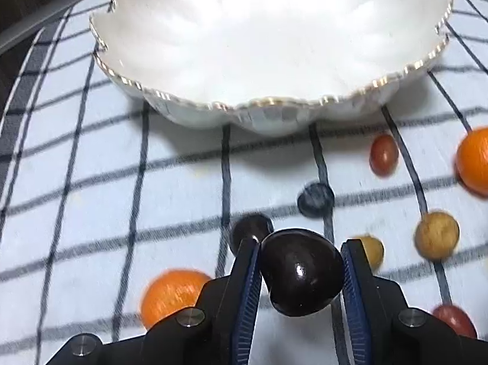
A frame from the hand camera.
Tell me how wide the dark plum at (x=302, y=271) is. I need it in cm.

2.5 cm

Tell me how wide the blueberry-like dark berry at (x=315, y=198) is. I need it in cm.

2.2 cm

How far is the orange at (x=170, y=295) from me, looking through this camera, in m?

0.152 m

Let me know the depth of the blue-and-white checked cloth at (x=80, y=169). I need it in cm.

23.2 cm

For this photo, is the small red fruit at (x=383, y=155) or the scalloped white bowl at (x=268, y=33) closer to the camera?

the small red fruit

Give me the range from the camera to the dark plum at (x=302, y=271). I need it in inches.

4.1 in

